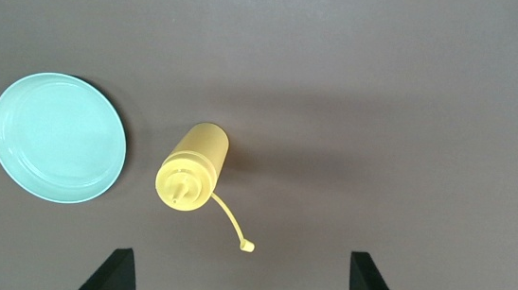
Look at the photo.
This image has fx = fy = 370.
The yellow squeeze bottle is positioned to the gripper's left.
